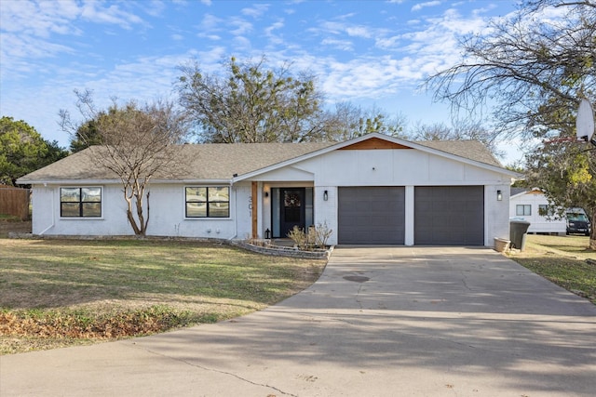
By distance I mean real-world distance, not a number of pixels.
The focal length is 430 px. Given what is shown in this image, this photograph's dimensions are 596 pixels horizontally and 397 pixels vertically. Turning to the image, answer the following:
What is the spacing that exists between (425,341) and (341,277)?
15.4ft

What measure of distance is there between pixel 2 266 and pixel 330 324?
823 cm

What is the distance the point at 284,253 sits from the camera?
44.7ft

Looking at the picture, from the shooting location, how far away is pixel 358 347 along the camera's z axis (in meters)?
5.31

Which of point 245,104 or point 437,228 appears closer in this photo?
point 437,228

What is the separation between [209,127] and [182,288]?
92.5 feet

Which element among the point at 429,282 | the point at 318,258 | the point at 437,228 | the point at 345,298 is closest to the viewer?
the point at 345,298

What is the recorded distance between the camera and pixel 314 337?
573 cm

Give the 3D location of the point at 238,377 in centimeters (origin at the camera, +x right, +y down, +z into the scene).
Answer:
(-60, 181, 438)

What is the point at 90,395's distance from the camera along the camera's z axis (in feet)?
13.1

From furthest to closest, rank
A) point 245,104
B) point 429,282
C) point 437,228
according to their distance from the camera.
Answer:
point 245,104 > point 437,228 > point 429,282

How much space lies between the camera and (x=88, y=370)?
179 inches

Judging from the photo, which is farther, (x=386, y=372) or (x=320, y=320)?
(x=320, y=320)

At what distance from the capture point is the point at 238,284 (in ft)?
29.5

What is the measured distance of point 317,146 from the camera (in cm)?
2100

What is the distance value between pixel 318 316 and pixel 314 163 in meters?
10.2

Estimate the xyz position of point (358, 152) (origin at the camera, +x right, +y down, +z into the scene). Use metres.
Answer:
(2.25, -1.75, 16.28)

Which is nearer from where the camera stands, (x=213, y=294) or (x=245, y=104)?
(x=213, y=294)

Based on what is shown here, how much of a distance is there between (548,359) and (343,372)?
2.36 meters

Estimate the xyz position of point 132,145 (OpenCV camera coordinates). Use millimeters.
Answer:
(-6316, -2028, 16594)

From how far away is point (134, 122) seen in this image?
16.9 metres

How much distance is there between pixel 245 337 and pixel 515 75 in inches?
312

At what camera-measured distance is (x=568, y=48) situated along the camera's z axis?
8.86m
